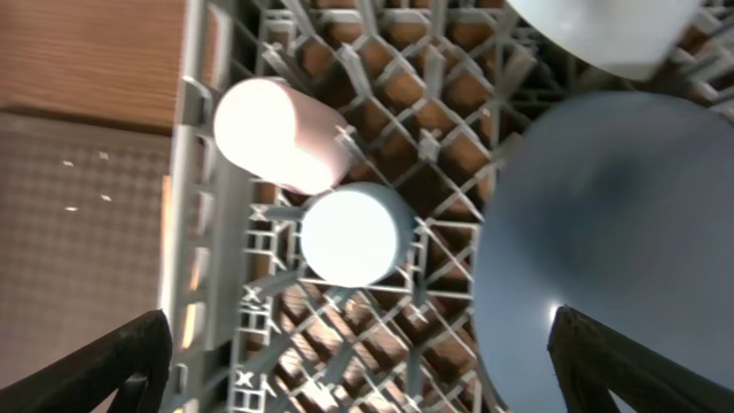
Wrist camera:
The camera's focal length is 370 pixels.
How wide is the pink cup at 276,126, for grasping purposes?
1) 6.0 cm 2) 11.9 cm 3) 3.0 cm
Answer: 1
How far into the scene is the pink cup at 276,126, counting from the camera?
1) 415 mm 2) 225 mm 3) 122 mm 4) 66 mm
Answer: 2
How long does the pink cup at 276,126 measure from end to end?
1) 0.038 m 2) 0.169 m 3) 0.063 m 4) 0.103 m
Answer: 4
